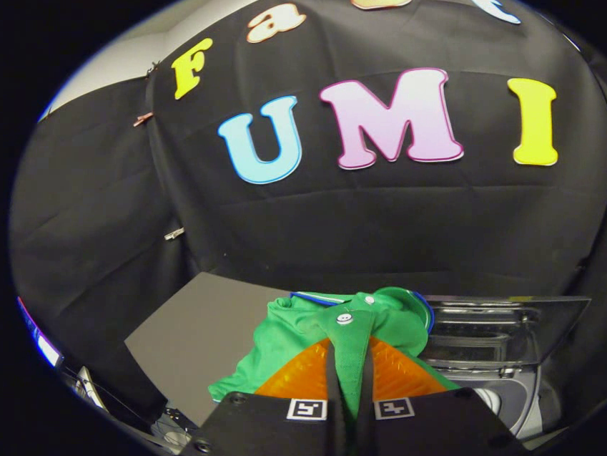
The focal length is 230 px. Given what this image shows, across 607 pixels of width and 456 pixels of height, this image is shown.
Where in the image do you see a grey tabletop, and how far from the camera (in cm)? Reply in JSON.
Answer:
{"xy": [195, 340], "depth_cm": 34.0}

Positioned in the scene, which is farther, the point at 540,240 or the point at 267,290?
the point at 540,240

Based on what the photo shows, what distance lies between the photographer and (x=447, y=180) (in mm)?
555

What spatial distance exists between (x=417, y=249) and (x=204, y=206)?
0.910m

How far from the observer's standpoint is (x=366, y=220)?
73.0 cm

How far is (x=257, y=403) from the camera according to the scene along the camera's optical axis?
6.2 cm

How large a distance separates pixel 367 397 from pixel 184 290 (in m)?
0.526

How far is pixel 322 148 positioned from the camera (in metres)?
0.673

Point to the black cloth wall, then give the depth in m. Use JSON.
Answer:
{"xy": [389, 225], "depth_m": 0.701}

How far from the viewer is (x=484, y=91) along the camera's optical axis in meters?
0.374

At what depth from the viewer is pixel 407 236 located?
2.261 ft

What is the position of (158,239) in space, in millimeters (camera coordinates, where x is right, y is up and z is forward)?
(-721, -48, 987)

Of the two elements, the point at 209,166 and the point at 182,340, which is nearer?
the point at 182,340

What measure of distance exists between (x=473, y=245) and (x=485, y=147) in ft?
1.162

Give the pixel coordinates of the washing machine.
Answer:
[517,396]

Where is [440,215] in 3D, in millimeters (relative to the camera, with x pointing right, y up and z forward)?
(403, 47, 610)

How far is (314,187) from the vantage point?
2.468 feet

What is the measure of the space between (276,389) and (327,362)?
0.035 metres

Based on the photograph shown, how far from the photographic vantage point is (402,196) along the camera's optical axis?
2.103 feet

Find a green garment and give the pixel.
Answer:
[296, 328]

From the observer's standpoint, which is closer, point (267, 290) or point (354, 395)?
point (354, 395)
